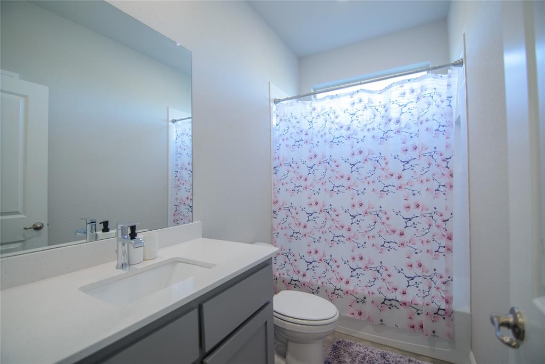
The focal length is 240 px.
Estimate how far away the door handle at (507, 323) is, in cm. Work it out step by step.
Endpoints: (505, 314), (517, 348)
True span ~ 7.9 cm
Apparent span = sqrt((517 - 505)**2 + (348 - 314)**2) = 36 px
Depth = focal length * true span / apparent span = 240 * 7.9 / 36 = 52.7 cm
